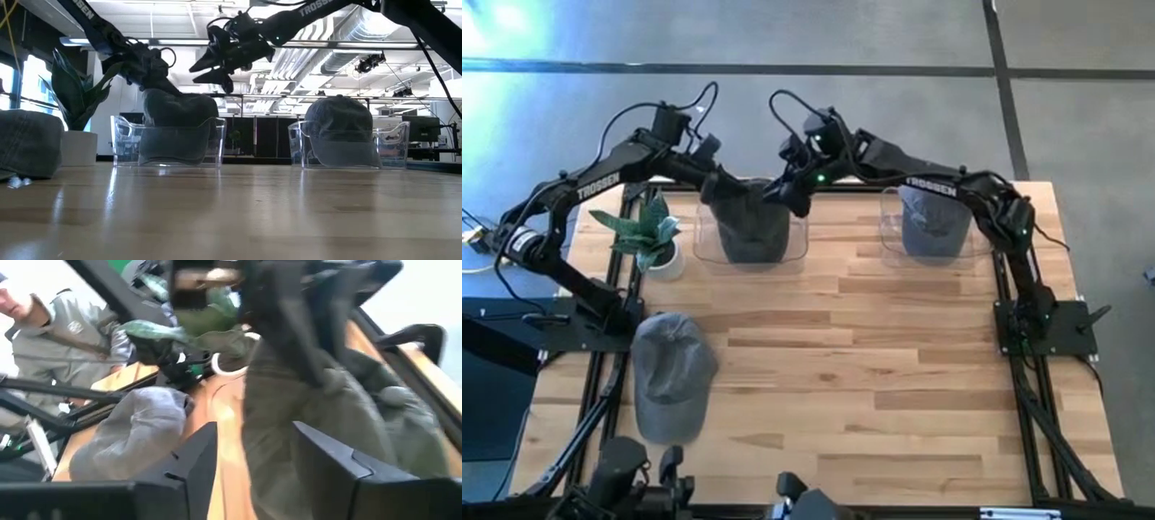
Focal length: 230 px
my fingertips and the hat at pixel (289, 411): how far apart, in centimetres? Leave out the unit. 8
